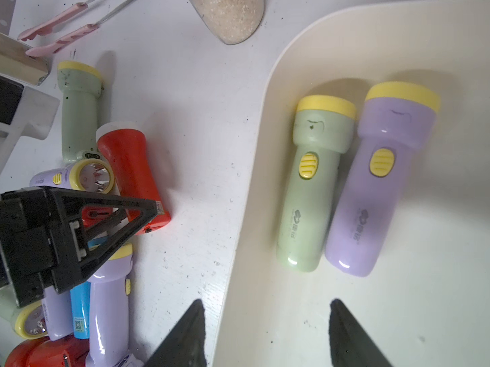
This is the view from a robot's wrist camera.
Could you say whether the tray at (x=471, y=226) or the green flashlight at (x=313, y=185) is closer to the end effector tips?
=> the green flashlight
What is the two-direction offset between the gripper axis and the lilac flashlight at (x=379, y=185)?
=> right by 71 mm and up by 21 mm
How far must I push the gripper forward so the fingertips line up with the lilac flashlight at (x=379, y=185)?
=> 68 mm
